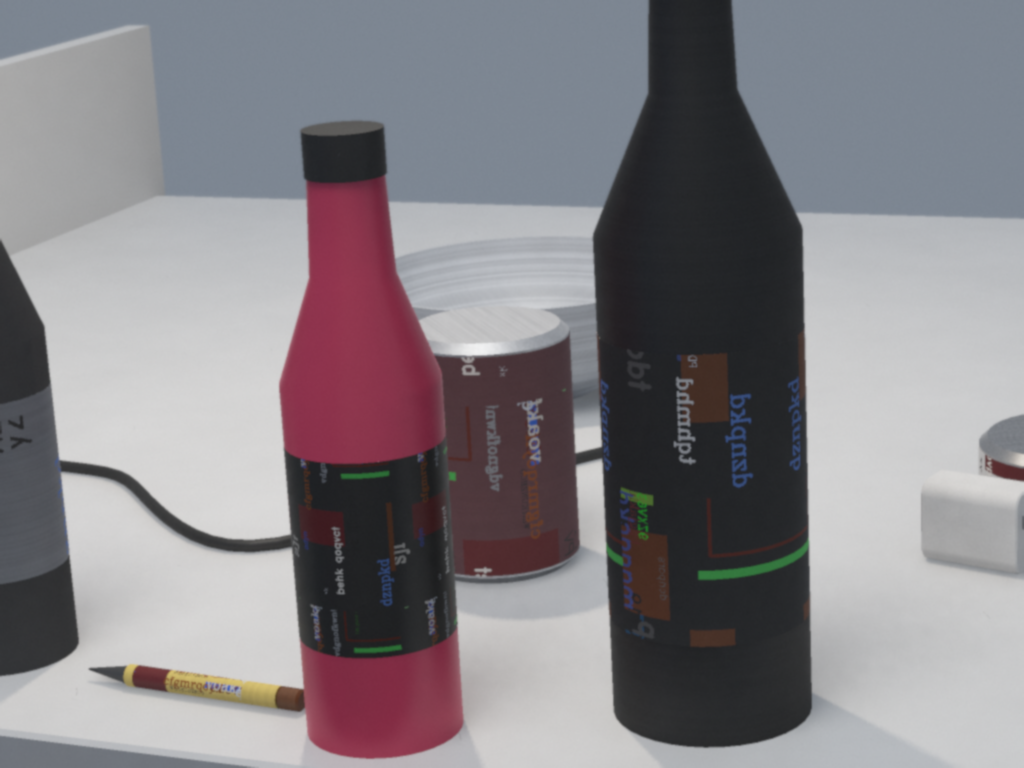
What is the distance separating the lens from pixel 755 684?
0.870 metres

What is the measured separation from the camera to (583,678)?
943 millimetres

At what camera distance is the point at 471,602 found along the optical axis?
3.379ft

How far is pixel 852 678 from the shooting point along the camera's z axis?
36.56 inches

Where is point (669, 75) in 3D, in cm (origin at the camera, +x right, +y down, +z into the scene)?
(5.5, -10.8, 83.1)

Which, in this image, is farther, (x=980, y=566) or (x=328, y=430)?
(x=980, y=566)

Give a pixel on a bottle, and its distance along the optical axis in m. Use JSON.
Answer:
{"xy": [367, 473], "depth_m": 0.850}

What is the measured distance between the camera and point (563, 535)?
3.464 feet

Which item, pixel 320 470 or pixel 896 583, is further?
pixel 896 583

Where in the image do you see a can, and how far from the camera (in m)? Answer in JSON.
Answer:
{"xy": [508, 440], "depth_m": 1.029}

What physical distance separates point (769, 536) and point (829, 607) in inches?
6.12

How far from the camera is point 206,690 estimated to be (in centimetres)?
93.8

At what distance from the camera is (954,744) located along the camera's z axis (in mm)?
866

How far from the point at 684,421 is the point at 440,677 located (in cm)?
13.7

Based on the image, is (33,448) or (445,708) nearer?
(445,708)

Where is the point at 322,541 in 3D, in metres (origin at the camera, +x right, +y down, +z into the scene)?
(-0.069, 0.057, 0.861)

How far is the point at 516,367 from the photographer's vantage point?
1.022m

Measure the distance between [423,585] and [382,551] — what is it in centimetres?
2.2

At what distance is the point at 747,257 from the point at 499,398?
22.1cm
